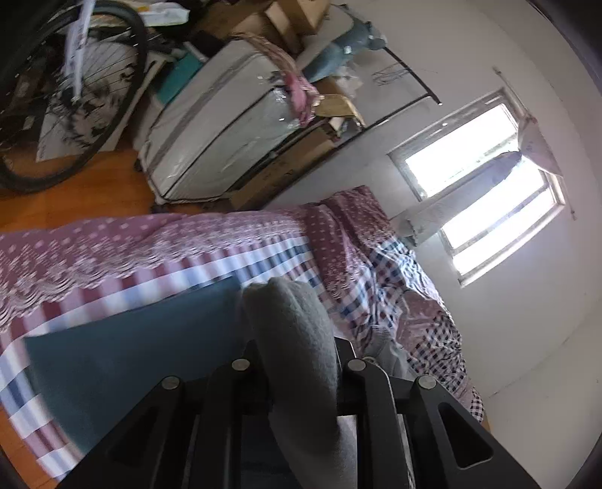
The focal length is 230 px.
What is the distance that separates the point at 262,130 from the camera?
2.476ft

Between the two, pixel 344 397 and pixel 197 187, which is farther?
pixel 197 187

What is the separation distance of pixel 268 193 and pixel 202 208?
37.3cm

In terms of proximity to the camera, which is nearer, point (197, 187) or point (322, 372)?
point (322, 372)

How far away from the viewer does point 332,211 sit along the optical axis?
3.190 feet

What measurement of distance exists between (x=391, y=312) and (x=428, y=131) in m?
1.11

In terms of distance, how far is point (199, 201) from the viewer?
102.8 cm

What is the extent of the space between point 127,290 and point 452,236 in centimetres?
159.1

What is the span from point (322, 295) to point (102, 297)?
0.54 m

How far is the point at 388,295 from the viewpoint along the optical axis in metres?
0.85

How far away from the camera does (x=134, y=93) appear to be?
1.891 ft

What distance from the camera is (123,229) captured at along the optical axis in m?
0.27

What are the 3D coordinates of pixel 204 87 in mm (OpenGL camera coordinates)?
(-311, 592, -581)

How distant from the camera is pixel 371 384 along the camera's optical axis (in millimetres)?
67

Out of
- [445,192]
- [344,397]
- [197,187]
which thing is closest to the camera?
[344,397]

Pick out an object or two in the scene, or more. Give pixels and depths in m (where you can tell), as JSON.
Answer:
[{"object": "wrapped mattress", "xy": [222, 124], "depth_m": 0.620}, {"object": "bicycle wheel", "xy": [75, 94]}, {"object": "bright window", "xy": [464, 150]}]

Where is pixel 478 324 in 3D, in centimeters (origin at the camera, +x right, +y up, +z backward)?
(124.7, -43.6, -118.3)

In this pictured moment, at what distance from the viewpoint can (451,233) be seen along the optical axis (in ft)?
4.06
